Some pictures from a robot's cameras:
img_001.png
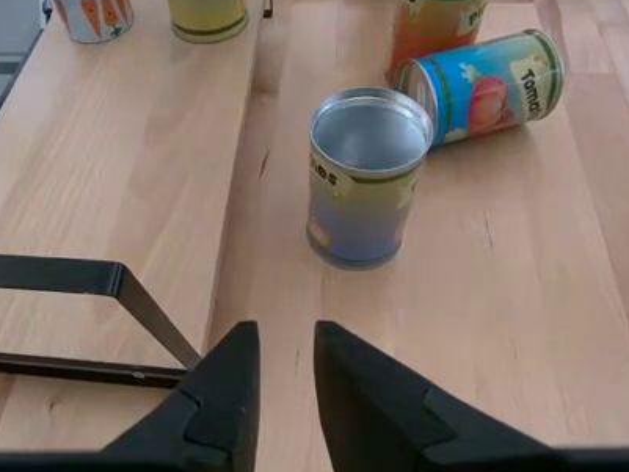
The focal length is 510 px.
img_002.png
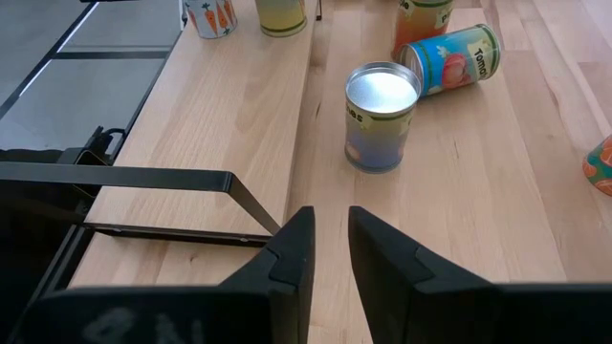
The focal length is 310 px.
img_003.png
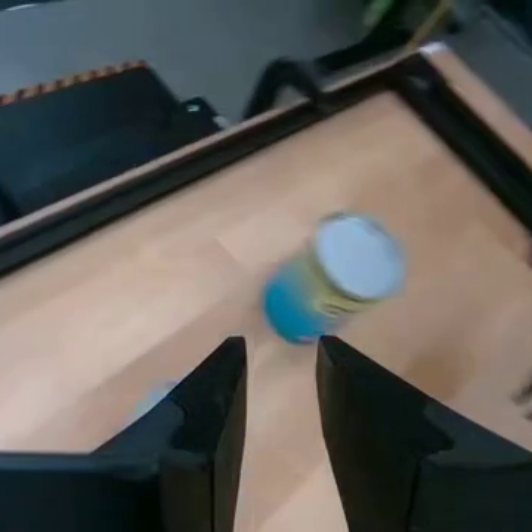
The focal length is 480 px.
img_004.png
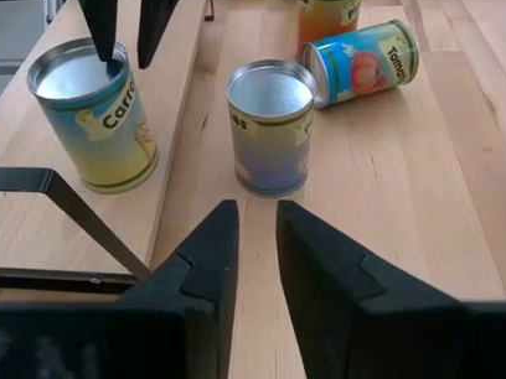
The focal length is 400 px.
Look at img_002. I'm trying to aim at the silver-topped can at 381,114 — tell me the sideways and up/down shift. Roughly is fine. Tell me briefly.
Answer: Go 5cm right and 1cm up.
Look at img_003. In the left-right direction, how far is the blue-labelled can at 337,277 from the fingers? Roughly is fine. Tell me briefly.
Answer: 6cm right to line up with the blue-labelled can at 337,277.
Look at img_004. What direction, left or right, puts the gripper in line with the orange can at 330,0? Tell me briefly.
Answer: Pretty sure it's right.
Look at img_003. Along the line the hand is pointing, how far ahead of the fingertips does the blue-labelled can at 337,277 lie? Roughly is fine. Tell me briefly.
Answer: The blue-labelled can at 337,277: 19cm.
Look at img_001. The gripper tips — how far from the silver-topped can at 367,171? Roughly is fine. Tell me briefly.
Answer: I'd put it at 18cm.
